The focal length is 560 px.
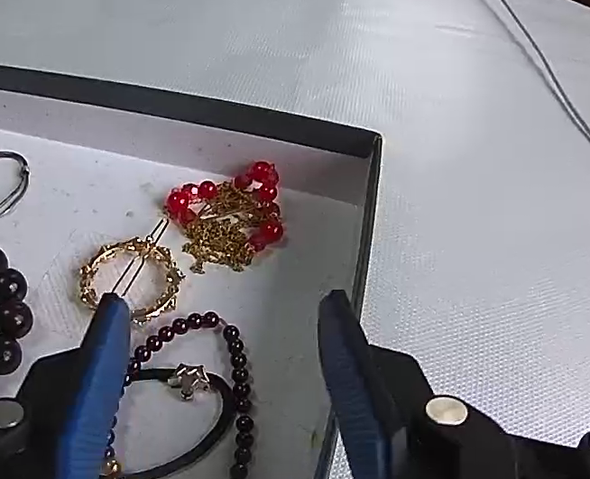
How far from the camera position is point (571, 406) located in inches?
7.73

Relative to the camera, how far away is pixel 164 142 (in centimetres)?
24.6

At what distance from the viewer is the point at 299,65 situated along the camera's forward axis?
1.071 feet

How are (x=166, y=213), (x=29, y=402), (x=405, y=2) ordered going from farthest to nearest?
(x=405, y=2) → (x=166, y=213) → (x=29, y=402)

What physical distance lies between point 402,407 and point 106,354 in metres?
0.054

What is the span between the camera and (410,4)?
1.316 feet

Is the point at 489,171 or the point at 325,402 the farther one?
the point at 489,171

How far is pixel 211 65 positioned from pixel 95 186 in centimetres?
11.9

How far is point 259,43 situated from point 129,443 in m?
0.260

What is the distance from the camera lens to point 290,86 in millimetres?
311

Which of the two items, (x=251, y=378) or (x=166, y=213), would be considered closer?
(x=251, y=378)

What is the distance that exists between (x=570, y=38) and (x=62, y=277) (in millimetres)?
413

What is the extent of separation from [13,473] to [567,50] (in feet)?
1.456

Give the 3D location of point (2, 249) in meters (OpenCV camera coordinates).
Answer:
(-0.123, 0.007, 0.212)

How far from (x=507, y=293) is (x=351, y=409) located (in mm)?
160

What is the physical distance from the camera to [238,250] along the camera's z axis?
22.5 centimetres

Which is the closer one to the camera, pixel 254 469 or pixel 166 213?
pixel 254 469

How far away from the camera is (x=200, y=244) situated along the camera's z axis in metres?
0.225

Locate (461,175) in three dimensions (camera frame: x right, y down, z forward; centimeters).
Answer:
(8.6, -3.1, 27.6)

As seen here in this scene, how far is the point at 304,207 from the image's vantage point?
24.7 cm

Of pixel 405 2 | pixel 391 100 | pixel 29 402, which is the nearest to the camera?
pixel 29 402

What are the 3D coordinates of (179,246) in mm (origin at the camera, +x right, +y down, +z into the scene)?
(-47, 3, 225)

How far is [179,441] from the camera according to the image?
0.173 meters
